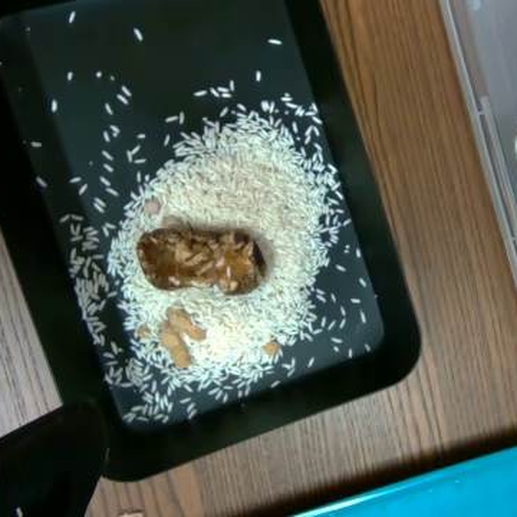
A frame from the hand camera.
1. Tell me the sideways offset of the shallow black rectangular plastic tray at <148, 450> relative to the end effector. In mm, please.
103 mm left
2. Estimate how much forward motion is left before the fingertips come level with the shallow black rectangular plastic tray at <148, 450>. In mm, please.
approx. 120 mm
